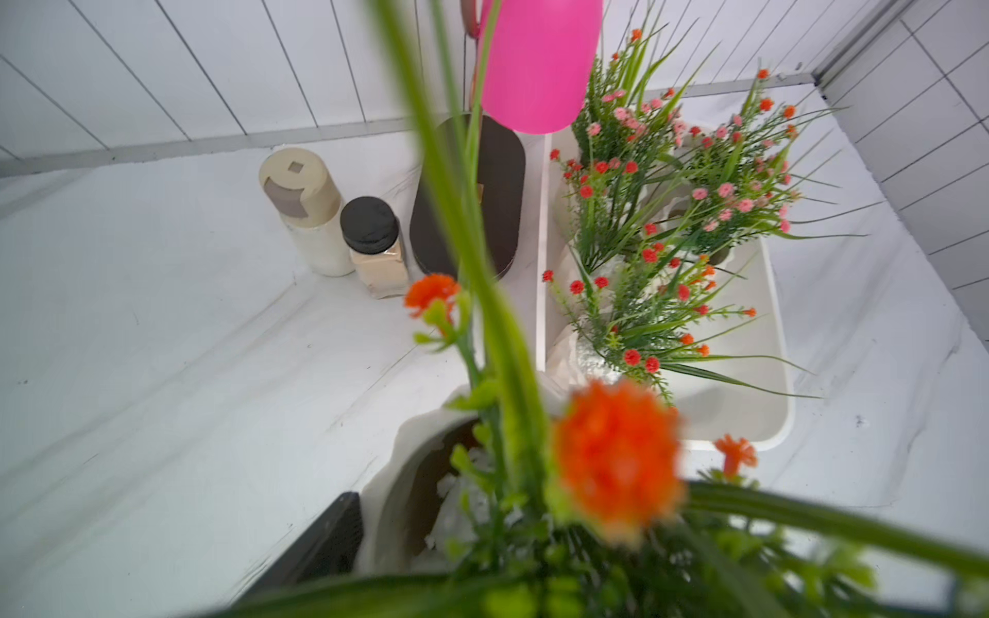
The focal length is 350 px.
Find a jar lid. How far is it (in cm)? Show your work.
Location: (369, 222)
Opposite edges: (344, 240), (391, 210)
Span in the image = √((391 - 344)² + (240 - 210)²) = 56 px
Physical span ≈ 4.2 cm
Depth = focal length × physical span / span in the image = 350 × 4.2 / 56 = 26.2 cm
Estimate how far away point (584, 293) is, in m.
0.26
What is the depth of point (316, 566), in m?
0.07
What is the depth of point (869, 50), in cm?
57.6
